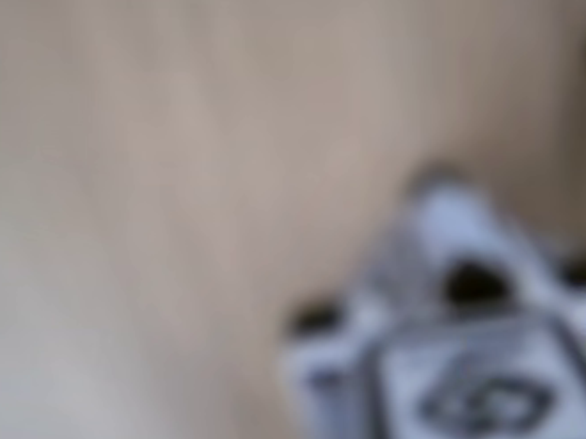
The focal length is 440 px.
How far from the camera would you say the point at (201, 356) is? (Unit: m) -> 0.158
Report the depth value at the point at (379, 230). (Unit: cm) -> 13.6
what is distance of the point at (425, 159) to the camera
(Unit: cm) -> 12.6
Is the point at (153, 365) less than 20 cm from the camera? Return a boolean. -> True
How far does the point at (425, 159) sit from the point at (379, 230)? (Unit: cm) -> 2.6
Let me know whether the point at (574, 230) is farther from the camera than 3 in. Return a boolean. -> True
